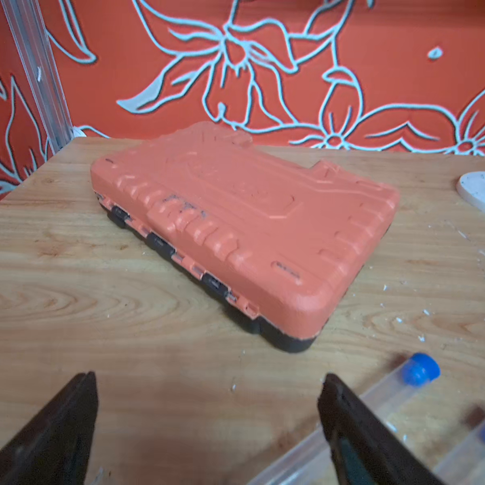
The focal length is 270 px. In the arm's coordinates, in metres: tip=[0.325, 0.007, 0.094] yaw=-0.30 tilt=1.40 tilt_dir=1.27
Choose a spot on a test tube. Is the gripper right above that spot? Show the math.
Test tube: at (301, 467)
Spot straight below the gripper: (209, 468)
Gap right in the image ≈ 0.049 m
Gap up in the image ≈ 0.001 m
Image right, in the arm's axes = (cos(yaw), sin(yaw)) = (cos(-0.30), sin(-0.30)) = (0.955, -0.296)
Image up, in the arm's axes = (-sin(yaw), cos(yaw)) = (0.296, 0.955)
Move = gap right · image right + gap up · image up = 0.049 · (0.955, -0.296) + 0.001 · (0.296, 0.955) = (0.047, -0.014) m
Goal = tip + move = (0.325, 0.007) + (0.047, -0.014) = (0.372, -0.007) m
Length of the move = √(0.047² + (-0.014)²) = 0.049 m
Lined up (within 0.02 m)? 0.049 ≥ 0.02, so no
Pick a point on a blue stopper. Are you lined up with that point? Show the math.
Blue stopper: at (420, 369)
Spot straight below the gripper: (209, 468)
Gap right in the image ≈ 0.131 m
Gap up in the image ≈ 0.044 m
Image right, in the arm's axes = (cos(yaw), sin(yaw)) = (cos(-0.30), sin(-0.30)) = (0.955, -0.296)
Image up, in the arm's axes = (-sin(yaw), cos(yaw)) = (0.296, 0.955)
Move = gap right · image right + gap up · image up = 0.131 · (0.955, -0.296) + 0.044 · (0.296, 0.955) = (0.138, 0.003) m
Goal = tip + move = (0.325, 0.007) + (0.138, 0.003) = (0.463, 0.010) m
Length of the move = √(0.138² + 0.003²) = 0.138 m
Lined up (within 0.02 m)? 0.138 ≥ 0.02, so no
